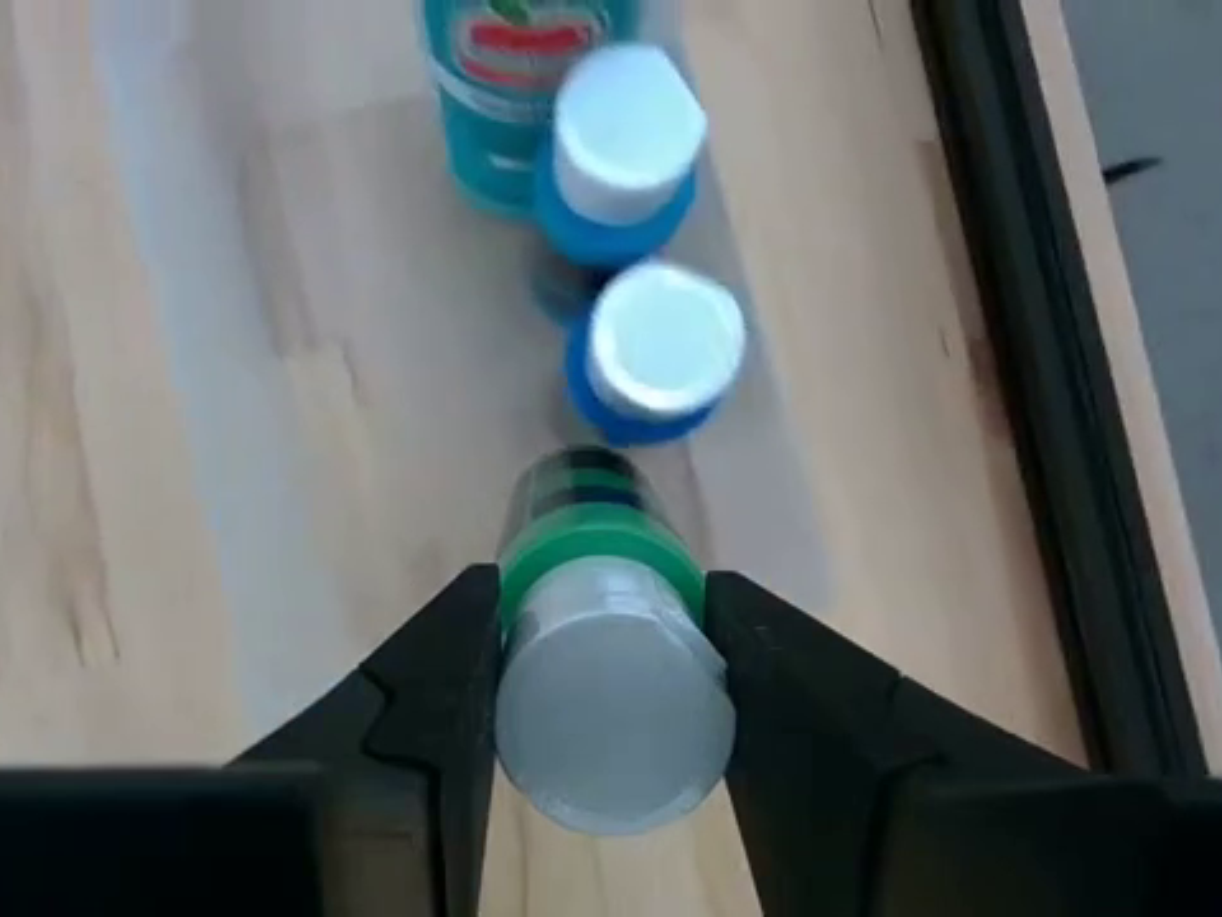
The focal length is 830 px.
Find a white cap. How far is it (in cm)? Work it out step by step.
Location: (632, 123)
Opposite edges: (553, 135), (706, 135)
Apparent size = 706 - 553 = 153 px
Real size: about 2.7 cm
Depth = focal length * real size / apparent size = 830 * 2.7 / 153 = 14.6 cm
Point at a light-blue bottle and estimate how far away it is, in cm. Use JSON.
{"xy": [507, 47], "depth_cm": 14.9}
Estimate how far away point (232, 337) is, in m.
0.245
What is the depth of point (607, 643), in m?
0.088
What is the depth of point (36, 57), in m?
0.250
